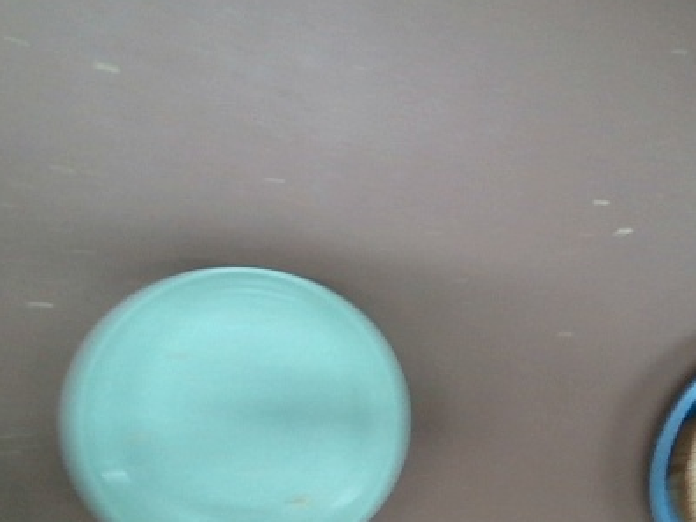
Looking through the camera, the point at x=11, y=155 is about 39.8 centimeters away.
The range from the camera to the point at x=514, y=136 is 42.3 centimeters.
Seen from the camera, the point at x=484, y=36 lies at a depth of 41.3 centimeters.
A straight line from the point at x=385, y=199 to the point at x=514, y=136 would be 8.8 centimeters long.
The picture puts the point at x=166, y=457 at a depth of 42.8 centimeters.
